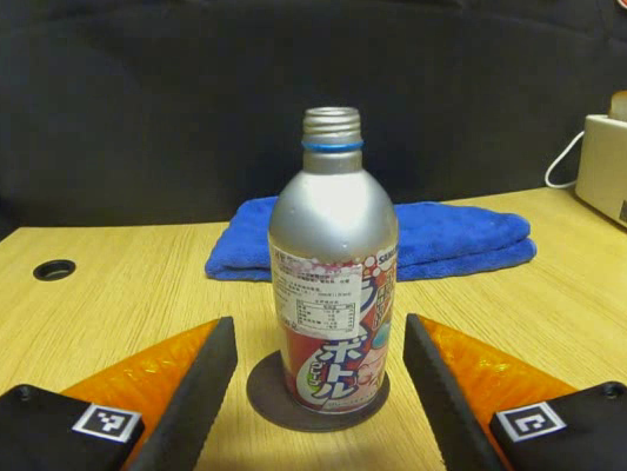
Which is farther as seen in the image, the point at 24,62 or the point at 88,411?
the point at 24,62

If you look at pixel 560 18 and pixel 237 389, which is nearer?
pixel 237 389

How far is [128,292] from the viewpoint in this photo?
1.044ft

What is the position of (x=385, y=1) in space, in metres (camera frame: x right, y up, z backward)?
(0.079, 0.277, -0.322)

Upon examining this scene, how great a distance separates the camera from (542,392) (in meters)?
0.091

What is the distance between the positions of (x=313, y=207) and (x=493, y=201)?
0.449 m

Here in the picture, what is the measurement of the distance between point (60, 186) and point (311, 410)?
0.409 meters

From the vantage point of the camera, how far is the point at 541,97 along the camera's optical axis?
0.446 m

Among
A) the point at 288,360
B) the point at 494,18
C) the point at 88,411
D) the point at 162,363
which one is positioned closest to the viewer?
the point at 88,411

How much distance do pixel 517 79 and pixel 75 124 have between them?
56.8 cm

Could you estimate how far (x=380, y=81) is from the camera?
1.247 ft

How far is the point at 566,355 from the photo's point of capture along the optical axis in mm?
209

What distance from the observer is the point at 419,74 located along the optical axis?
38.3 cm

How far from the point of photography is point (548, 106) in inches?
18.11

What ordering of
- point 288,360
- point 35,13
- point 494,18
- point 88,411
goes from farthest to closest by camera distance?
point 494,18 → point 35,13 → point 288,360 → point 88,411

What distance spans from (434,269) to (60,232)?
454 millimetres

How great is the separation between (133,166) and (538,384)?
436mm

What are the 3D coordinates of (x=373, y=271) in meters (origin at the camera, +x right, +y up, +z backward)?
(0.023, -0.017, -0.147)

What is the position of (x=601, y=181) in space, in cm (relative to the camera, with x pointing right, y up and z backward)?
(40.4, 6.2, -41.0)

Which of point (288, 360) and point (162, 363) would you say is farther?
point (288, 360)

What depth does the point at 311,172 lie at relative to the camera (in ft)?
0.476

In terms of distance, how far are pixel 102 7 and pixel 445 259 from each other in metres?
0.452

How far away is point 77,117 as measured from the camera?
1.136ft
